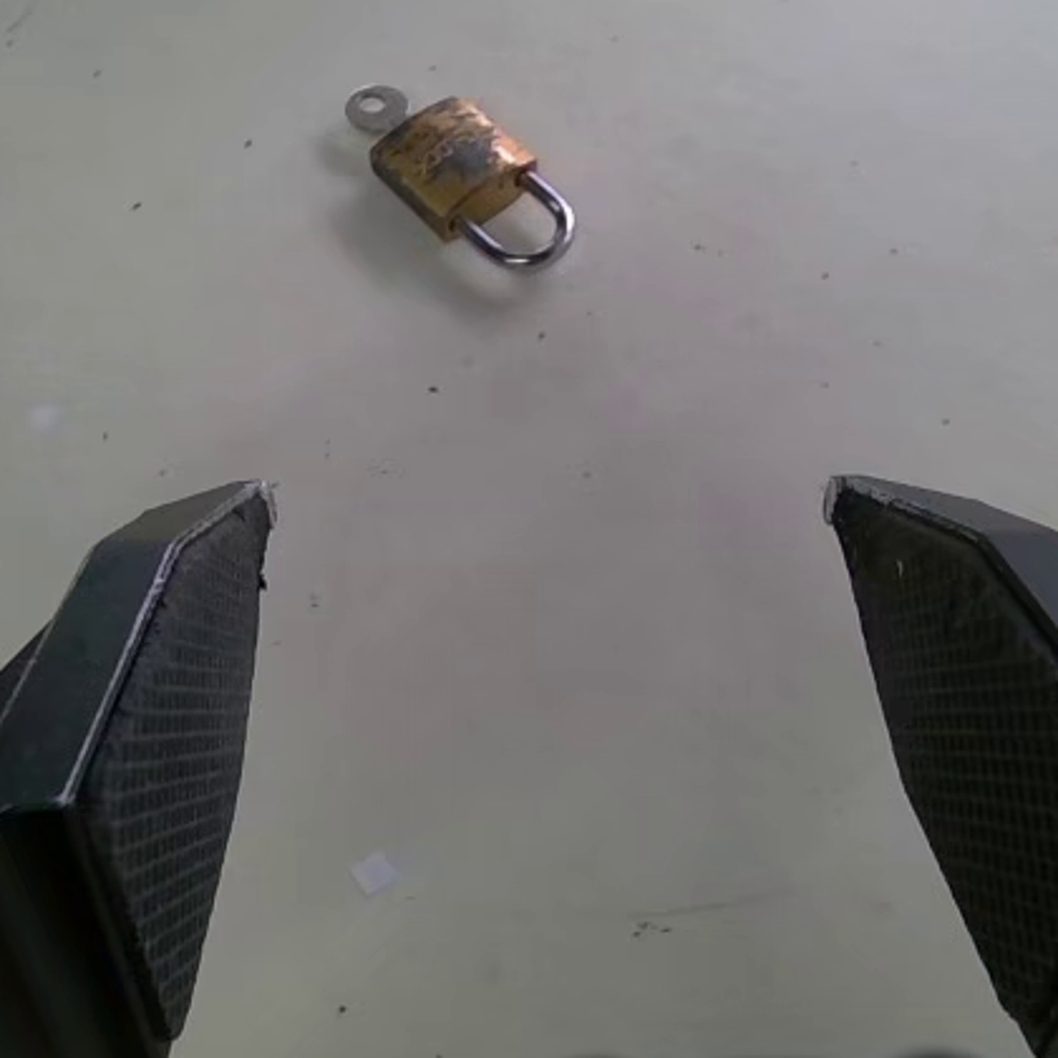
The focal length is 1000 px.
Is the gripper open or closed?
Open
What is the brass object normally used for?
Locking things securely
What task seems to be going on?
Reaching to pick up a padlock
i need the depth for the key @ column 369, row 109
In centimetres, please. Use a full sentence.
The scene depth at the key @ column 369, row 109 is 19.2 centimeters.
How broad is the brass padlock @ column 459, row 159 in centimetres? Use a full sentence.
The brass padlock @ column 459, row 159 is approximately 2.1 centimeters in width.
